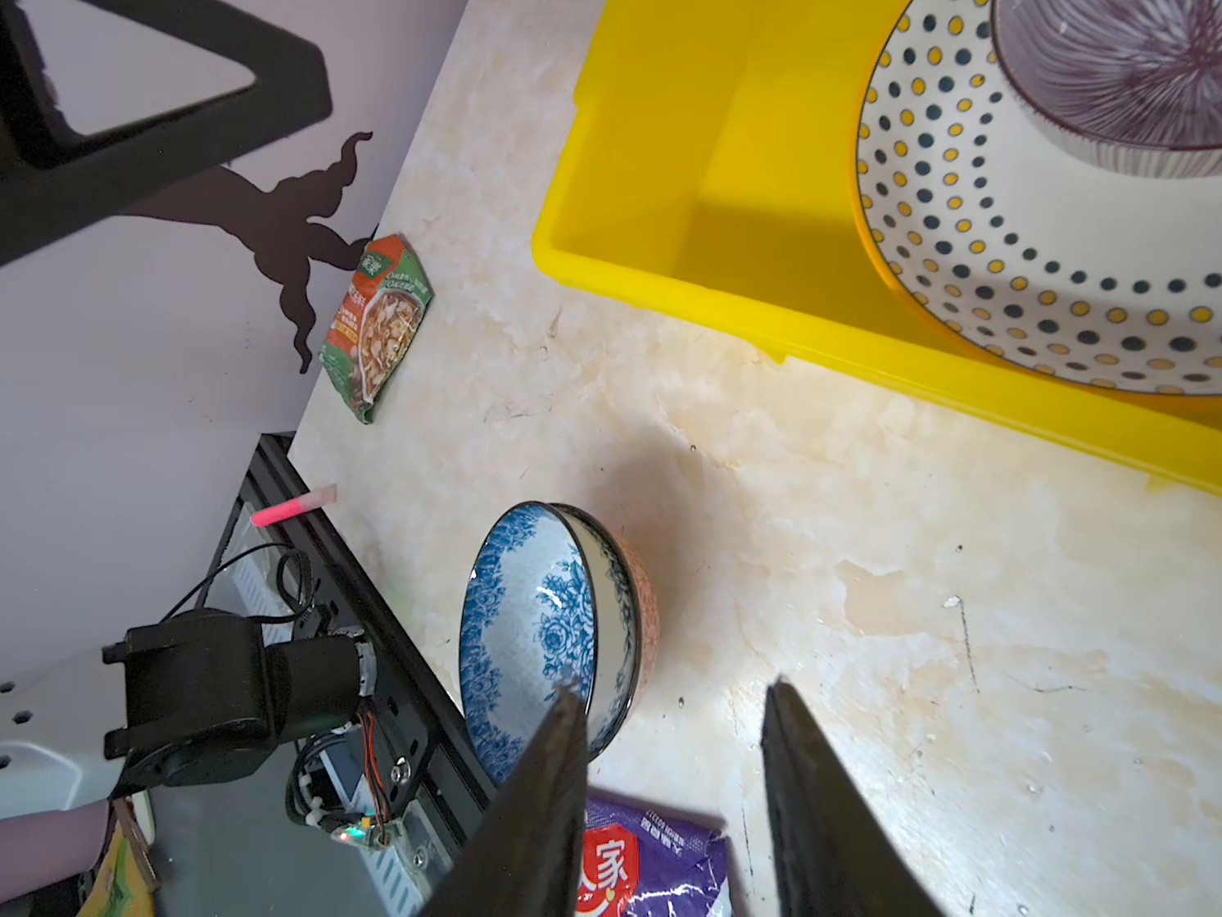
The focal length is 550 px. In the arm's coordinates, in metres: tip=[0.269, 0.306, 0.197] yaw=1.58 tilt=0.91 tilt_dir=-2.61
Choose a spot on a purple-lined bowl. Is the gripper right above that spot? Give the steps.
Purple-lined bowl: at (1194, 54)
Spot straight below the gripper: (892, 626)
Offset right in the image ≈ 0.129 m
Offset up in the image ≈ 0.176 m
Image right, in the arm's axes = (cos(yaw), sin(yaw)) = (cos(1.58), sin(1.58)) = (-0.009, 1.000)
Image up, in the arm's axes = (-sin(yaw), cos(yaw)) = (-1.000, -0.009)
Move = offset right × image right + offset up × image up = 0.129 × (-0.009, 1.000) + 0.176 × (-1.000, -0.009) = (-0.177, 0.127) m
New position = tip + move = (0.269, 0.306) + (-0.177, 0.127) = (0.092, 0.433) m
Length of the move = √((-0.177)² + 0.127²) = 0.218 m
Lined up (within 0.02 m)? 0.218 ≥ 0.02, so no
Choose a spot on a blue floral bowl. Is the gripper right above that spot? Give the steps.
Blue floral bowl: at (549, 618)
Spot straight below the gripper: (892, 626)
Offset right in the image ≈ -0.180 m
Offset up in the image ≈ 0.000 m
Image right, in the arm's axes = (cos(yaw), sin(yaw)) = (cos(1.58), sin(1.58)) = (-0.009, 1.000)
Image up, in the arm's axes = (-sin(yaw), cos(yaw)) = (-1.000, -0.009)
Move = offset right × image right + offset up × image up = -0.180 × (-0.009, 1.000) + 0.000 × (-1.000, -0.009) = (0.002, -0.180) m
New position = tip + move = (0.269, 0.306) + (0.002, -0.180) = (0.271, 0.126) m
Length of the move = √(0.002² + (-0.180)²) = 0.180 m
Lined up (within 0.02 m)? 0.180 ≥ 0.02, so no
